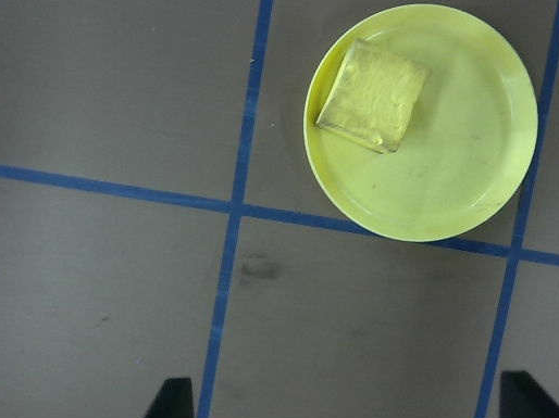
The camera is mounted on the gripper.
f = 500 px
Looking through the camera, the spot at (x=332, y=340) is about 42.6 cm away.
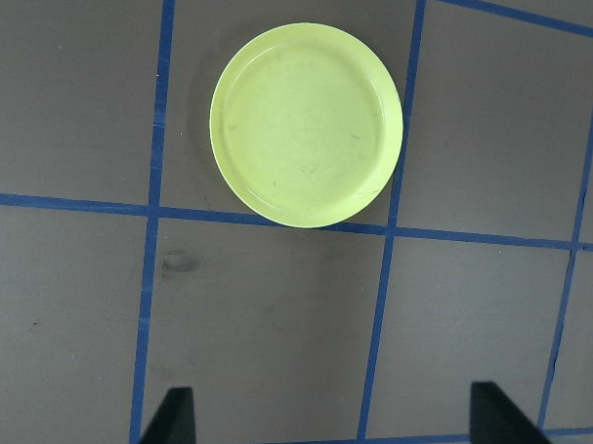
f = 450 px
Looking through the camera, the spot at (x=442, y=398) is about 51.7 cm away.
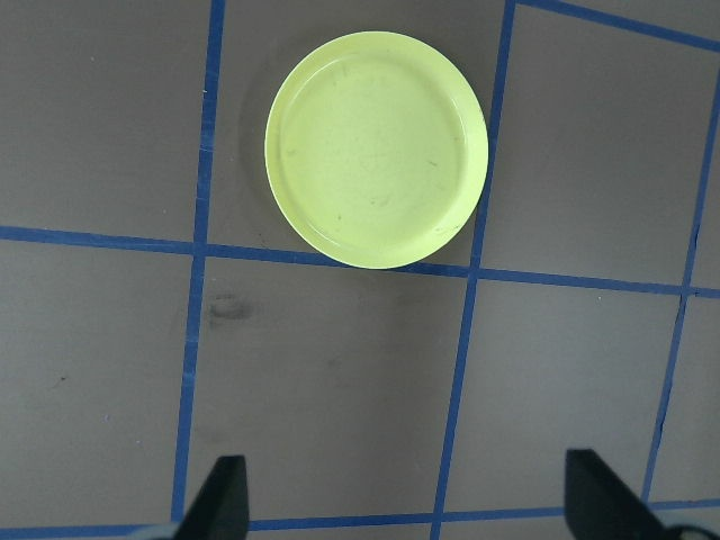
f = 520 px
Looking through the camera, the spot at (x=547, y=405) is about 51.2 cm away.
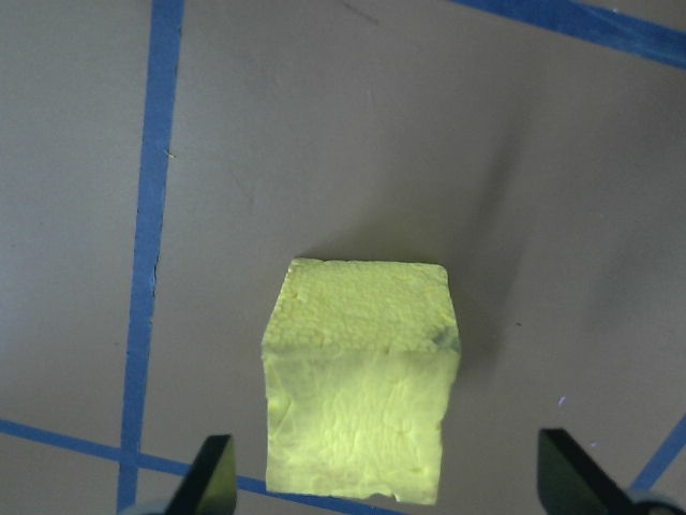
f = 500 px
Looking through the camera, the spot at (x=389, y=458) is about 15.5 cm away.
